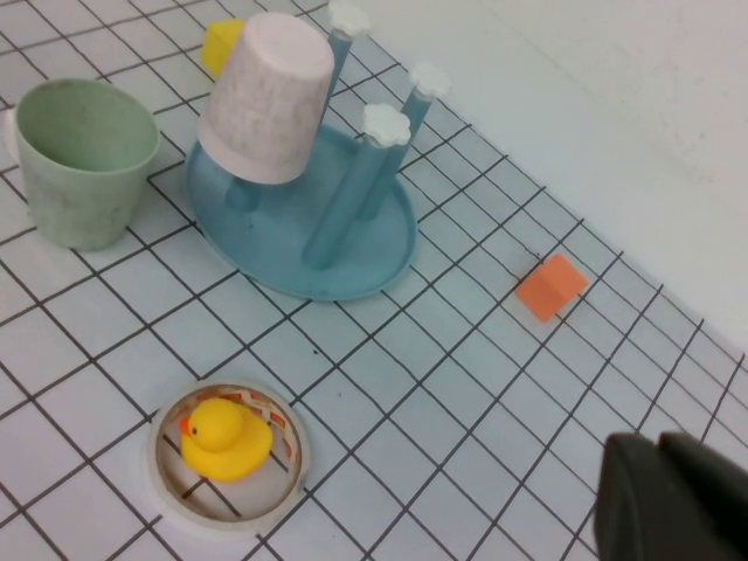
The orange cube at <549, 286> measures 48 mm across.
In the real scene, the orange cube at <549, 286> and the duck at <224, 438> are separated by 299 mm, point to point.
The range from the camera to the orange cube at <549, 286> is 559 mm.
